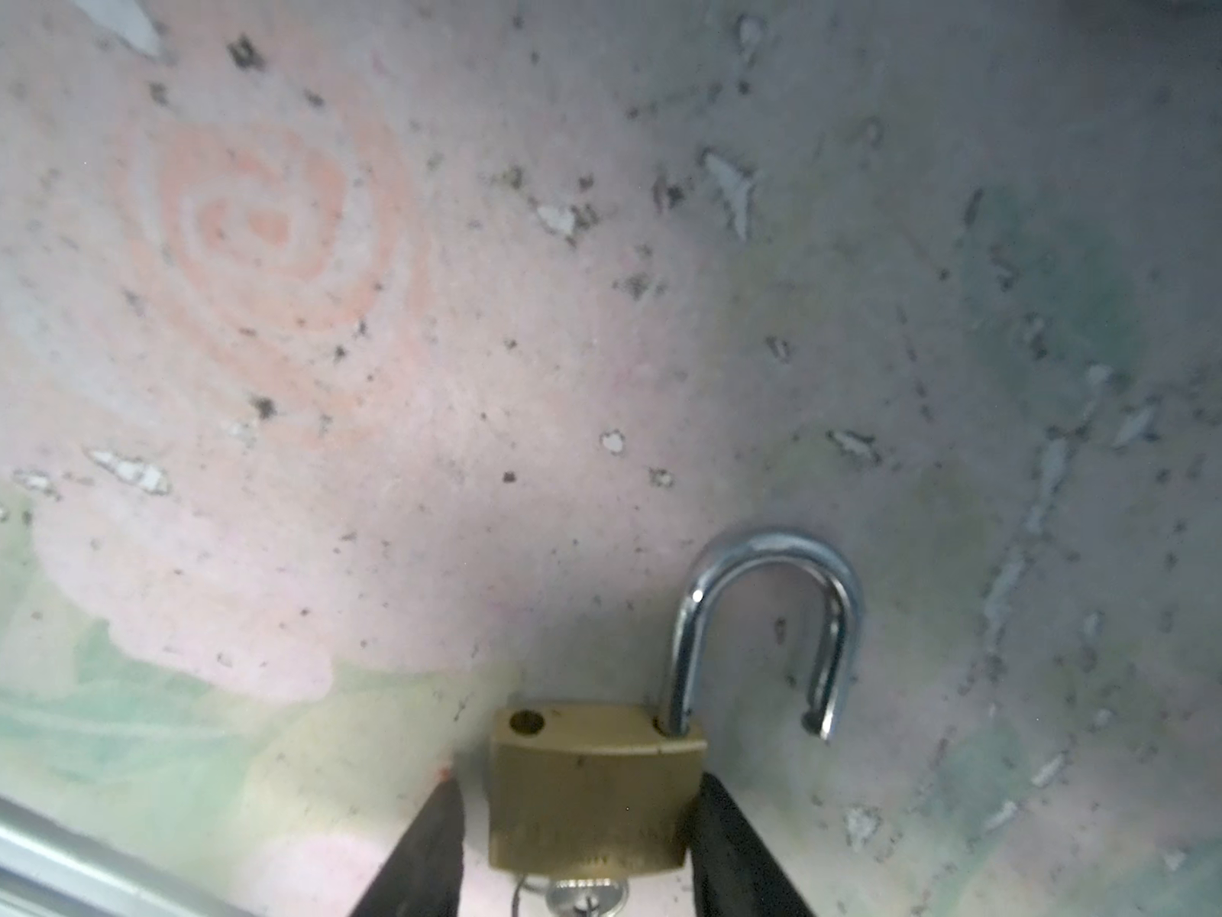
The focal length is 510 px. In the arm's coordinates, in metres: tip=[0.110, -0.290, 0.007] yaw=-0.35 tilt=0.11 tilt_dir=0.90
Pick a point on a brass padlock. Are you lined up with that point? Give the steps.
Brass padlock: pixel (594, 769)
Going straight down, the gripper lands at: (567, 799)
Offset right in the image ≈ 0.004 m
Offset up in the image ≈ 0.014 m
Image right, in the arm's axes = (cos(yaw), sin(yaw)) = (cos(-0.35), sin(-0.35)) = (0.939, -0.343)
Image up, in the arm's axes = (-sin(yaw), cos(yaw)) = (0.343, 0.939)
Move = offset right × image right + offset up × image up = 0.004 × (0.939, -0.343) + 0.014 × (0.343, 0.939) = (0.009, 0.012) m
Goal = tip + move = (0.110, -0.290) + (0.009, 0.012) = (0.119, -0.278) m
Length of the move = √(0.009² + 0.012²) = 0.015 m
Lined up (within 0.02 m)? 0.015 < 0.02, so yes
